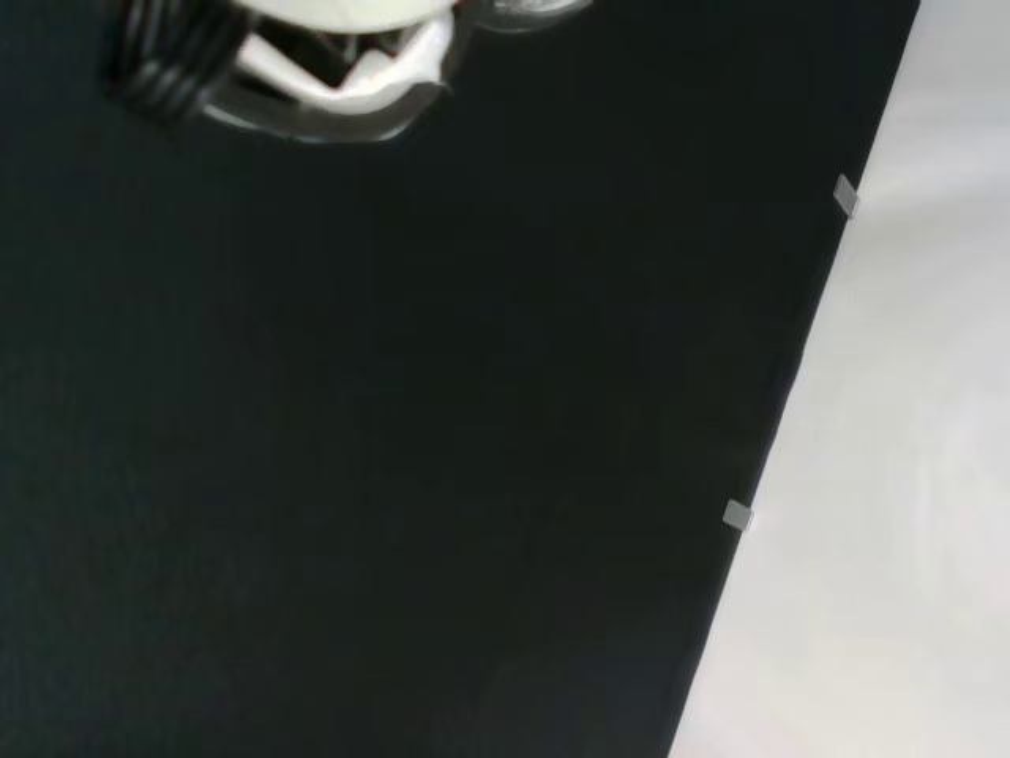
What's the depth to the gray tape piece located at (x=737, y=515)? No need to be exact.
About 73 centimeters.
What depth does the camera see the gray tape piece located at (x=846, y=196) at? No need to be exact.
Around 76 centimeters.
